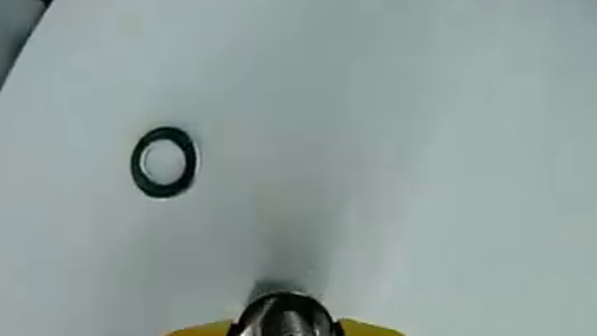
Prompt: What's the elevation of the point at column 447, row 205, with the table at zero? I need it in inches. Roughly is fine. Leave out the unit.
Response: 0

